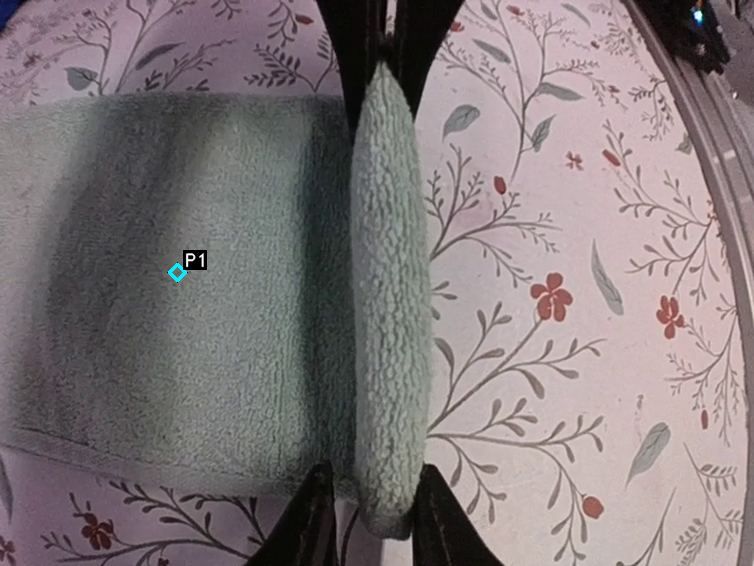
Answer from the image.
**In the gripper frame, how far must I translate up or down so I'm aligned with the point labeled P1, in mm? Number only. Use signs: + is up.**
39

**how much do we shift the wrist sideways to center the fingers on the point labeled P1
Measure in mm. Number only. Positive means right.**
-62

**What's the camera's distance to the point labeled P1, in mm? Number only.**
115

